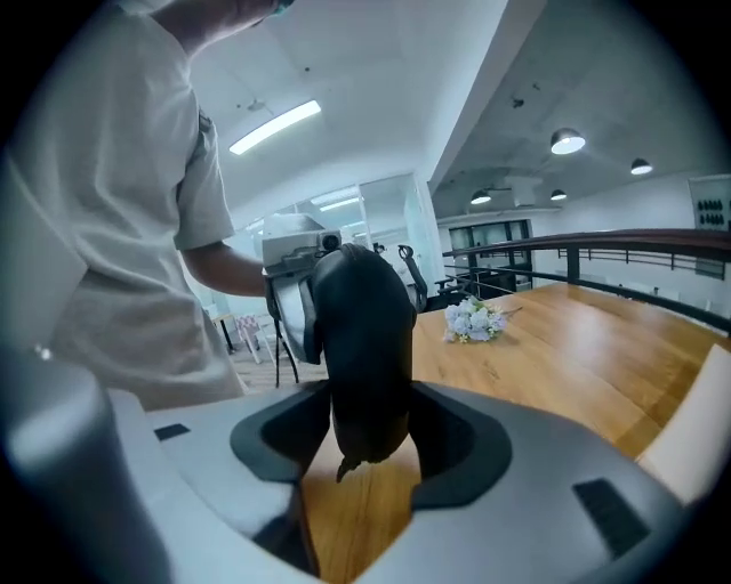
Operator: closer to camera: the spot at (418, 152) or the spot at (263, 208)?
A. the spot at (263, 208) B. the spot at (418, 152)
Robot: B.
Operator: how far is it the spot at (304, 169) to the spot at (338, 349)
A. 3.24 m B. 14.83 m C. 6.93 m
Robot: A.
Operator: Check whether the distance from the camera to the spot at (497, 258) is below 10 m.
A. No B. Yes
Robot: B.
